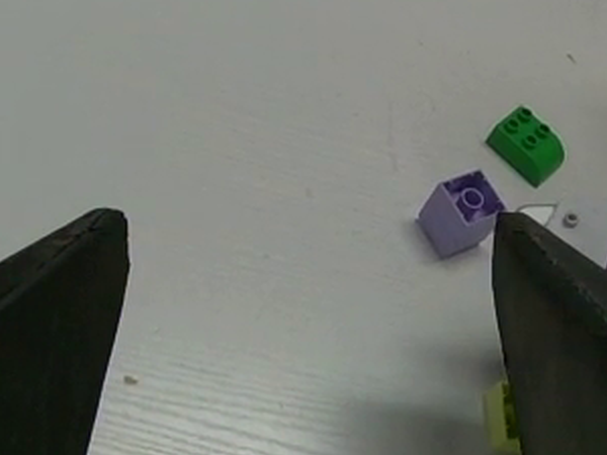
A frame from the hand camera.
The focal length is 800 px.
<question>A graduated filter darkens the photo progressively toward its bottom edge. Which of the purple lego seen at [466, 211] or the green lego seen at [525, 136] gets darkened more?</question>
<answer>The purple lego.</answer>
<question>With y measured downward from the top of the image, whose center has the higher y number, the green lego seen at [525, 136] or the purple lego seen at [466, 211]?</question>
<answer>The purple lego.</answer>
